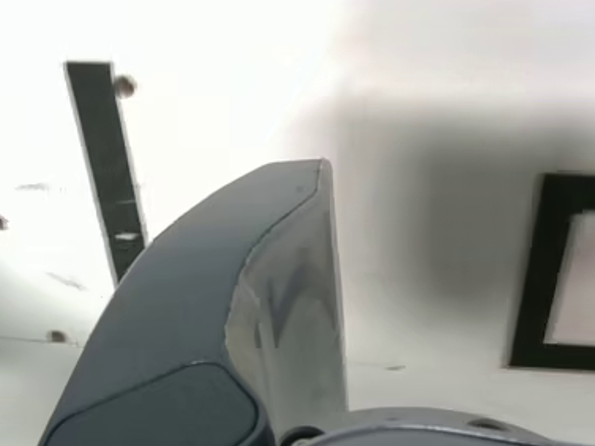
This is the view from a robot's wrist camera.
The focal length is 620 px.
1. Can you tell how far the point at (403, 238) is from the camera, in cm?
26.7 cm.
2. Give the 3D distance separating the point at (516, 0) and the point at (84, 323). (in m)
0.251 m.
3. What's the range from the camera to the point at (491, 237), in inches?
10.2 in.
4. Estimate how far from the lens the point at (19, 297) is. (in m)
0.316 m.
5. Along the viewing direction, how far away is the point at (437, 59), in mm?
226 mm.
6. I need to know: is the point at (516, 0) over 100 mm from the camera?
Yes.
